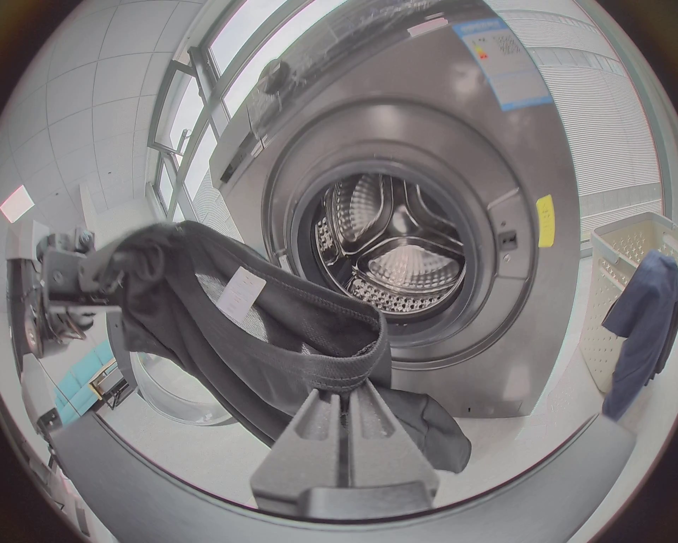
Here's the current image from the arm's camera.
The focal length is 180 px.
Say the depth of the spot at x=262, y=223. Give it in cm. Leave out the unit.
35.2
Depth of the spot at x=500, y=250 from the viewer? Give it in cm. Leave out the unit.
17.3
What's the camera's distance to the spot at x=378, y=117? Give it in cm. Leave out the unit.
17.2
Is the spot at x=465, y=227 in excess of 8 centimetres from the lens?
yes
